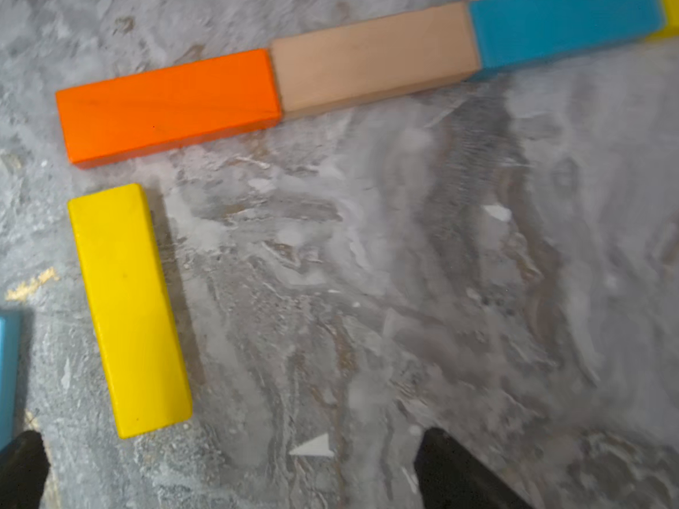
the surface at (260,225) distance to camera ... 6.6 in
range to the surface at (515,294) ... 8.2 in
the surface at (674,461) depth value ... 9.3 in
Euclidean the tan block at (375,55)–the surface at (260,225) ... 3.3 in
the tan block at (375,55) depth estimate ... 6.7 in
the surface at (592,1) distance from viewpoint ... 8.1 in
